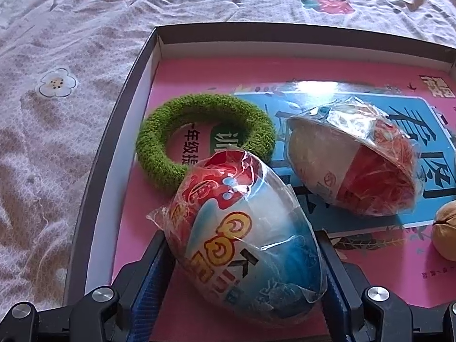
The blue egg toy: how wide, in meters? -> 0.044m
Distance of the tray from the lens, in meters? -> 0.151m
